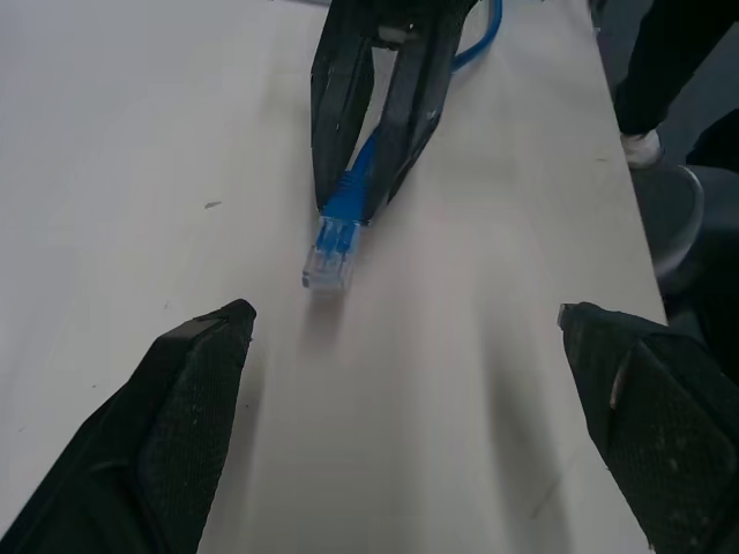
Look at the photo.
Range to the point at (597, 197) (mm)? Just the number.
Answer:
176
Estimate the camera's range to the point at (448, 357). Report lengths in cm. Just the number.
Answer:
14.5
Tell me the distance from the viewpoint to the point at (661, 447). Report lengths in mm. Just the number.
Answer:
67
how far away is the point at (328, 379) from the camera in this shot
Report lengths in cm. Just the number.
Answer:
14.3
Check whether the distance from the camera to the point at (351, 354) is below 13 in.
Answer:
yes
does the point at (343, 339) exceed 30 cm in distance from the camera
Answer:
no
